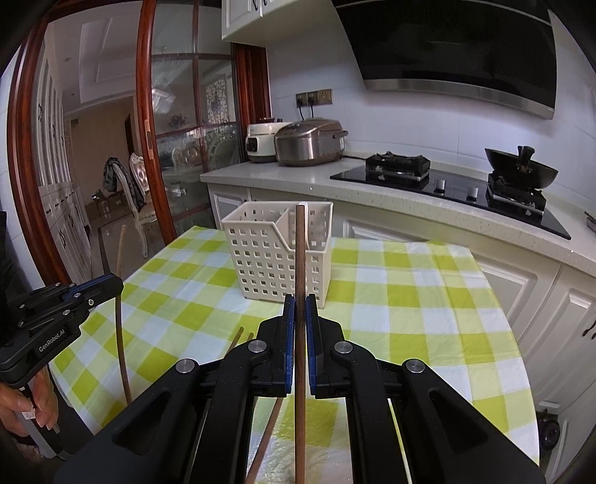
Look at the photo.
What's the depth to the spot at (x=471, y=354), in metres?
0.229
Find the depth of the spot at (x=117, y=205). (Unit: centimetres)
414.1
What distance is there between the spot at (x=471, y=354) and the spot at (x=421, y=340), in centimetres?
8.4
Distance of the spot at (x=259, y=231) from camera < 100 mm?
no
